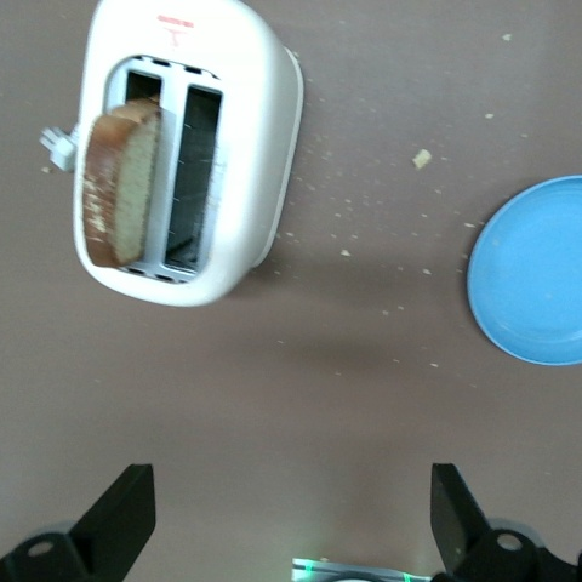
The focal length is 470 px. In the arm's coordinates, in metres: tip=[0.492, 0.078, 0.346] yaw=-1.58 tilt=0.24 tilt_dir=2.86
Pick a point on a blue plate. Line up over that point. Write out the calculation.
Blue plate: pixel (569, 269)
Spot straight below the gripper: (335, 249)
Error right in the image ≈ 0.245 m
Error up in the image ≈ -0.023 m
Image right, in the arm's axes = (cos(yaw), sin(yaw)) = (cos(-1.58), sin(-1.58)) = (-0.009, -1.000)
Image up, in the arm's axes = (-sin(yaw), cos(yaw)) = (1.000, -0.009)
Move = error right × image right + error up × image up = 0.245 × (-0.009, -1.000) + (-0.023) × (1.000, -0.009) = (-0.025, -0.245) m
New position = tip + move = (0.492, 0.078) + (-0.025, -0.245) = (0.467, -0.167) m
Distance to move = √((-0.025)² + (-0.245)²) = 0.246 m
Lined up before moving (within 0.02 m)? 0.246 ≥ 0.02, so no
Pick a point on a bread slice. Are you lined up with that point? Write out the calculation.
Bread slice: pixel (121, 150)
Spot straight below the gripper: (335, 249)
Error right in the image ≈ -0.115 m
Error up in the image ≈ 0.108 m
Image right, in the arm's axes = (cos(yaw), sin(yaw)) = (cos(-1.58), sin(-1.58)) = (-0.009, -1.000)
Image up, in the arm's axes = (-sin(yaw), cos(yaw)) = (1.000, -0.009)
Move = error right × image right + error up × image up = -0.115 × (-0.009, -1.000) + 0.108 × (1.000, -0.009) = (0.109, 0.114) m
New position = tip + move = (0.492, 0.078) + (0.109, 0.114) = (0.601, 0.192) m
Distance to move = √(0.109² + 0.114²) = 0.158 m
Lined up (within 0.02 m)? 0.158 ≥ 0.02, so no
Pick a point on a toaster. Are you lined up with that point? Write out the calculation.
Toaster: pixel (224, 81)
Spot straight below the gripper: (335, 249)
Error right in the image ≈ -0.064 m
Error up in the image ≈ 0.149 m
Image right, in the arm's axes = (cos(yaw), sin(yaw)) = (cos(-1.58), sin(-1.58)) = (-0.009, -1.000)
Image up, in the arm's axes = (-sin(yaw), cos(yaw)) = (1.000, -0.009)
Move = error right × image right + error up × image up = -0.064 × (-0.009, -1.000) + 0.149 × (1.000, -0.009) = (0.150, 0.063) m
New position = tip + move = (0.492, 0.078) + (0.150, 0.063) = (0.642, 0.141) m
Distance to move = √(0.150² + 0.063²) = 0.163 m
Lined up (within 0.02 m)? 0.163 ≥ 0.02, so no
